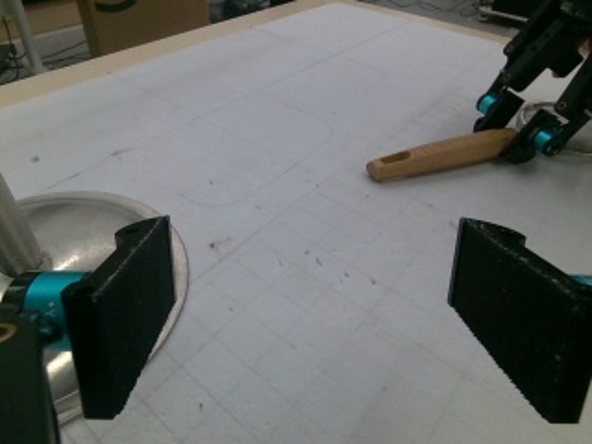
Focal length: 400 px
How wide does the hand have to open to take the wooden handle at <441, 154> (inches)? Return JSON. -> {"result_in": 0.8}
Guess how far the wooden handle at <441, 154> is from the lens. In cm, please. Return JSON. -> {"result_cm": 27.8}
